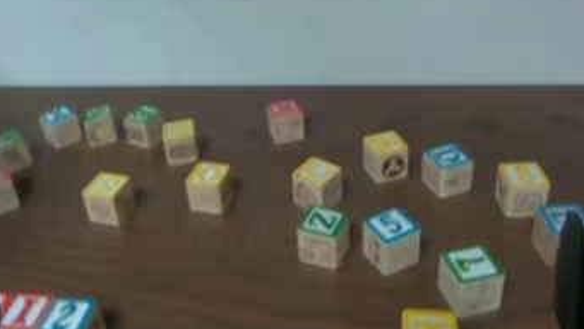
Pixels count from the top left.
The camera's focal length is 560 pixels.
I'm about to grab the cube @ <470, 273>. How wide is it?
4.3 cm.
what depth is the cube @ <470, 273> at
35.0 cm.
